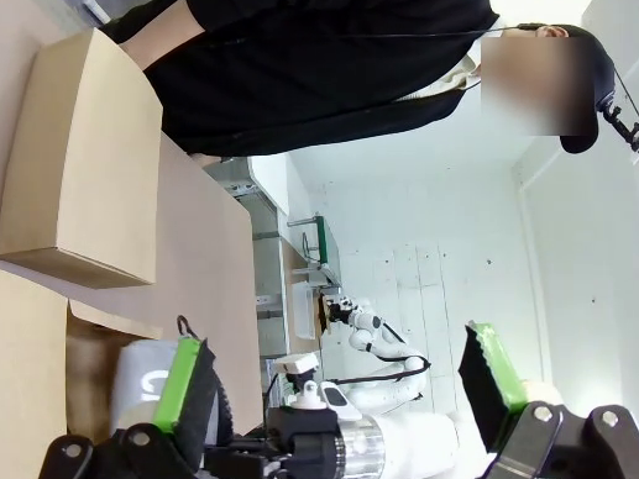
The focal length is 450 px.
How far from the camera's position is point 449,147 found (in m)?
3.433

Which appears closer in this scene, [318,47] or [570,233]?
[318,47]

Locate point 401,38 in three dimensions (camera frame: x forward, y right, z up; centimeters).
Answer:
(62.6, 12.4, 30.4)

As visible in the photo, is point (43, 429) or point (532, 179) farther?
point (532, 179)

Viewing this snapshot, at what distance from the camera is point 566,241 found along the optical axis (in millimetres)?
2951

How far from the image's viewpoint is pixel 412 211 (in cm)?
363.9

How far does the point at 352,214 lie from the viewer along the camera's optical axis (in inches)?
146.30

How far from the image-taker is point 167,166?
760 millimetres

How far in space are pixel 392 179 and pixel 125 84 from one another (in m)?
3.423

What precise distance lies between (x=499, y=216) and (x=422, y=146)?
0.888 m

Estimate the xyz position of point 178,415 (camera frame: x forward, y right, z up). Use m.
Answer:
(0.099, -0.034, -0.042)

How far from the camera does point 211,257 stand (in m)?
0.935

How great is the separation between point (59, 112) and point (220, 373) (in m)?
0.665

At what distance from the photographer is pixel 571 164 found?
2.824m

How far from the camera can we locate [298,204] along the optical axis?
7.975 feet

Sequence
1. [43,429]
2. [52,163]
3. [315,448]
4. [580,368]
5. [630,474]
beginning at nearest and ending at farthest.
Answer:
[630,474] → [43,429] → [52,163] → [315,448] → [580,368]

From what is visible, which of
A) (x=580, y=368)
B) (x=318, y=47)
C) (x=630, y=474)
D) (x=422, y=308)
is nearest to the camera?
(x=630, y=474)

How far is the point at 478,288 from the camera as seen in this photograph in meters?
3.378

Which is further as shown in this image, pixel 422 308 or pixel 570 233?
pixel 422 308

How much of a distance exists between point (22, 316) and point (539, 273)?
3.677 metres

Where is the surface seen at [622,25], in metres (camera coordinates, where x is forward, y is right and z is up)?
(2.006, 1.802, 1.255)

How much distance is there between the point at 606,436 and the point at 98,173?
439 mm

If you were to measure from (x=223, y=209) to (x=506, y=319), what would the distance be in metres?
2.896
